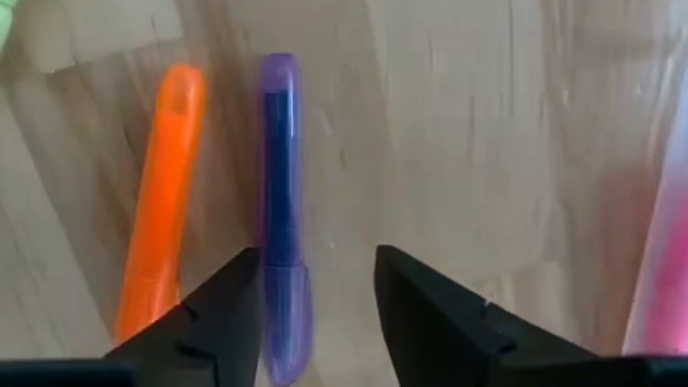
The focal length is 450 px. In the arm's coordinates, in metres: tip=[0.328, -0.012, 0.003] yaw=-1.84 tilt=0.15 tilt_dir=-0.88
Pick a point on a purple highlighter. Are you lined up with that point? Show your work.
Purple highlighter: pixel (283, 270)
Spot straight below the gripper: (316, 245)
Gap right in the picture ≈ -0.009 m
Gap up in the picture ≈ -0.005 m
Picture right, in the arm's axes = (cos(yaw), sin(yaw)) = (cos(-1.84), sin(-1.84)) = (-0.266, -0.964)
Picture up, in the arm's axes = (-sin(yaw), cos(yaw)) = (0.964, -0.266)
Move = gap right · picture right + gap up · picture up = -0.009 · (-0.266, -0.964) + (-0.005) · (0.964, -0.266) = (-0.002, 0.010) m
New position = tip + move = (0.328, -0.012) + (-0.002, 0.010) = (0.326, -0.002) m
Distance to move = √((-0.002)² + 0.010²) = 0.010 m
Lined up (within 0.02 m)? 0.010 < 0.02, so yes
